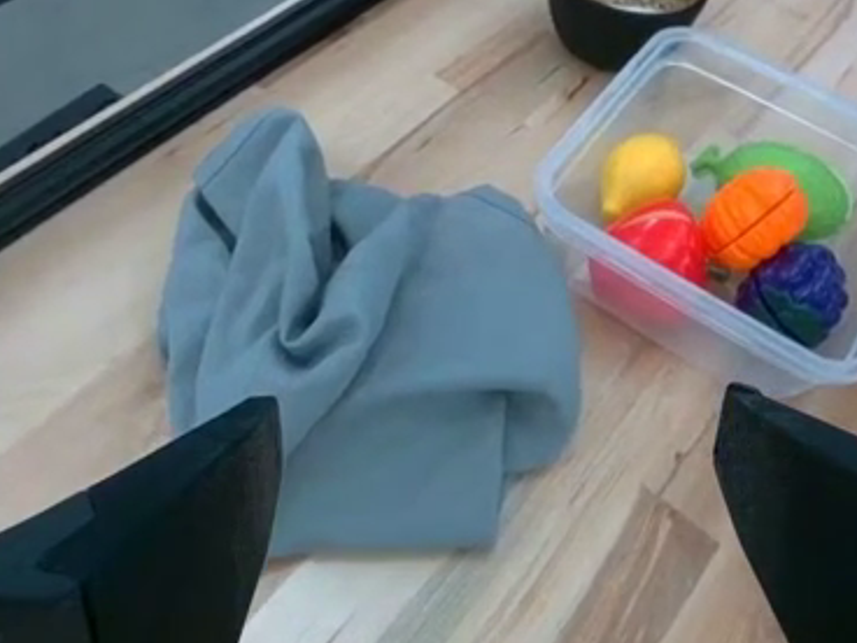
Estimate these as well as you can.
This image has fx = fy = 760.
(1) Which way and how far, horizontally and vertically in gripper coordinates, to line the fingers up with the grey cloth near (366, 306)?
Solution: 3.4 cm left, 5.2 cm down
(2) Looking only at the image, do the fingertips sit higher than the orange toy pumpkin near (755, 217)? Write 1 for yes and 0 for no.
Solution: 0
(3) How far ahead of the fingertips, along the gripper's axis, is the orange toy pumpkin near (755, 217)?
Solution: 25.4 cm
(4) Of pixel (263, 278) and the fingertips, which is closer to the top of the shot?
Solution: pixel (263, 278)
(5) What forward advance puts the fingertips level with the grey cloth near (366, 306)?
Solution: 18.4 cm
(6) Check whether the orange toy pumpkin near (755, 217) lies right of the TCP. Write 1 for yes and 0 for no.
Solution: 1
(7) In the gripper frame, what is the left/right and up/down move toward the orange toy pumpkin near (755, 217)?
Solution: 14.7 cm right, 3.3 cm down
